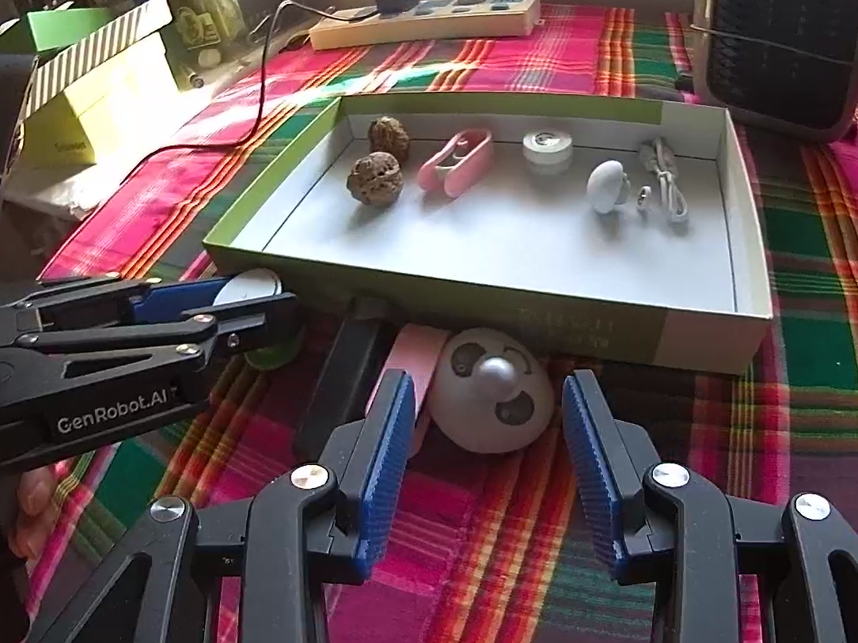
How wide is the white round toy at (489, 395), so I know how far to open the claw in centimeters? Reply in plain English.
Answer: Close to 4.1 cm.
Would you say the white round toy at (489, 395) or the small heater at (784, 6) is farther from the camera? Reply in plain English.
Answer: It would be the small heater.
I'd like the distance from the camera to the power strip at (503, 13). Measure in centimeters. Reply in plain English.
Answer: It's roughly 42.5 cm from the lens.
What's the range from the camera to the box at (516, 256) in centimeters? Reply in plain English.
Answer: Depth: 22.3 cm.
